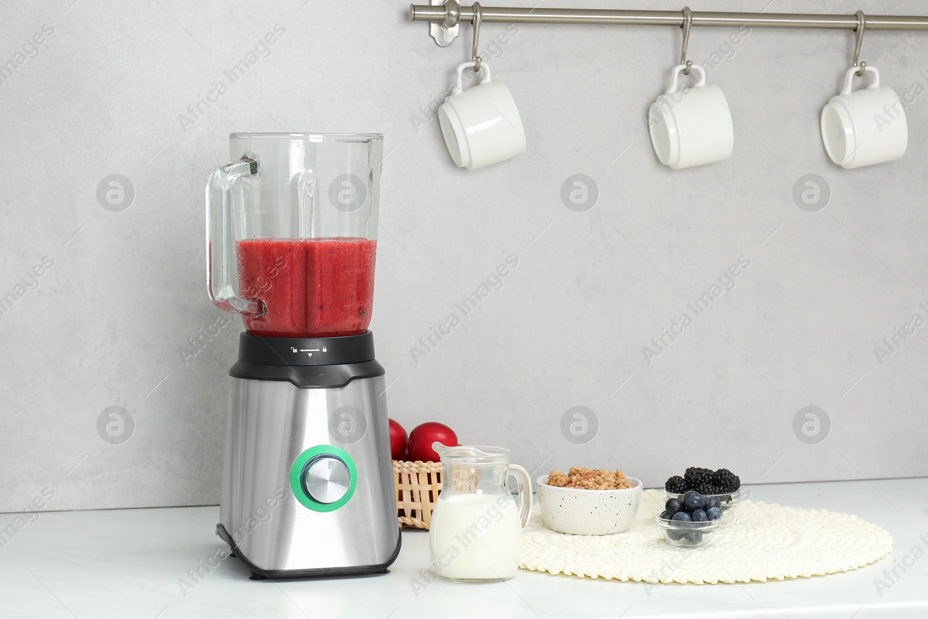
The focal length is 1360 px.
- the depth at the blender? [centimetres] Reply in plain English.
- The depth of the blender is 122 centimetres.
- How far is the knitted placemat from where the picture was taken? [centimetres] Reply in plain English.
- Seen from the camera, the knitted placemat lies at a depth of 129 centimetres.
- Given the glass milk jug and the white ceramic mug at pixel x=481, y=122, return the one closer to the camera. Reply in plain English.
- Of the glass milk jug and the white ceramic mug at pixel x=481, y=122, nearest the camera position is the glass milk jug.
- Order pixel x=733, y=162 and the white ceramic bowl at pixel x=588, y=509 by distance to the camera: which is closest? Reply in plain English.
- Out of pixel x=733, y=162 and the white ceramic bowl at pixel x=588, y=509, closest to the camera is the white ceramic bowl at pixel x=588, y=509.
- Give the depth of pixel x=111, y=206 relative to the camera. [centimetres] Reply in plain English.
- The range from the camera to pixel x=111, y=206 is 150 centimetres.
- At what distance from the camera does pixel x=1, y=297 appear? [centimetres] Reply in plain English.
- By my estimate, pixel x=1, y=297 is 148 centimetres from the camera.
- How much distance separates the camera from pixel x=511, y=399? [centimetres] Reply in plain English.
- From where the picture was taken, pixel x=511, y=399 is about 160 centimetres away.
